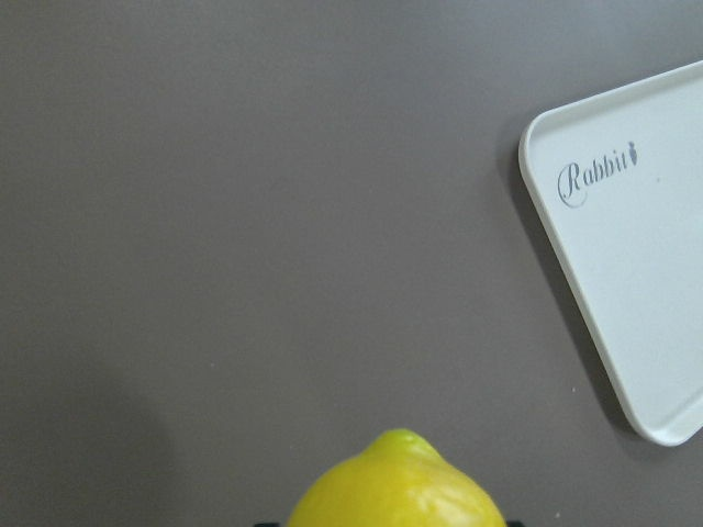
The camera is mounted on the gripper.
[request] quick check: the spot at pixel (x=627, y=225) or the spot at pixel (x=314, y=374) closer to cam?
A: the spot at pixel (x=314, y=374)
B: the spot at pixel (x=627, y=225)
[reply] A
[request] Which is closer to the camera if you compare the spot at pixel (x=646, y=112) and the spot at pixel (x=80, y=486)?
A: the spot at pixel (x=80, y=486)
B: the spot at pixel (x=646, y=112)
[reply] A
[request] Which one is farther, camera-wise: the spot at pixel (x=605, y=331) or the spot at pixel (x=138, y=372)?
A: the spot at pixel (x=605, y=331)
B: the spot at pixel (x=138, y=372)
[reply] A
[request] Is the spot at pixel (x=317, y=354) nearer than 200 millimetres to the camera or not?
A: Yes
B: No
[reply] B
[request] Distance of the spot at pixel (x=605, y=331) relative to the spot at pixel (x=627, y=225)?
A: 205 millimetres
B: 79 millimetres
C: 127 millimetres
[reply] B
[request] how far is it the spot at pixel (x=138, y=372) to the spot at pixel (x=314, y=374)
A: 79 millimetres
B: 39 millimetres
C: 55 millimetres
D: 113 millimetres
[reply] A
